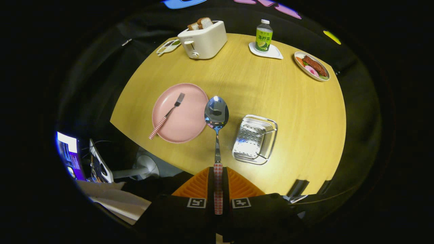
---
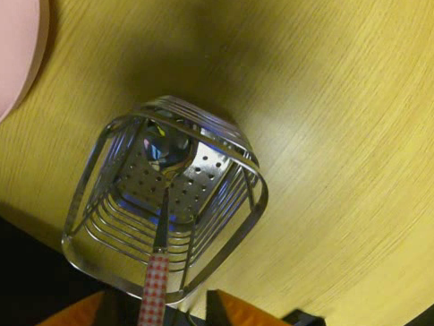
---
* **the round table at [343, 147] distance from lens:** 21.6 centimetres
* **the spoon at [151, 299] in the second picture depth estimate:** 12.3 centimetres
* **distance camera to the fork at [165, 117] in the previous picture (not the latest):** 32.6 centimetres
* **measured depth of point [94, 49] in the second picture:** 19.0 centimetres
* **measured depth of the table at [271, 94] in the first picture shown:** 31.2 centimetres
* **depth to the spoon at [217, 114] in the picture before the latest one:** 17.5 centimetres
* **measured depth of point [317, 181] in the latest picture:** 22.6 centimetres
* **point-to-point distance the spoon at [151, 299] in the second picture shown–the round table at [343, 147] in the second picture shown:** 18.2 centimetres
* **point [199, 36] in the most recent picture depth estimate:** 18.9 centimetres
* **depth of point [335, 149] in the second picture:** 21.7 centimetres
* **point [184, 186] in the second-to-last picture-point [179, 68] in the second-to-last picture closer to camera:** Point [184, 186] in the second-to-last picture
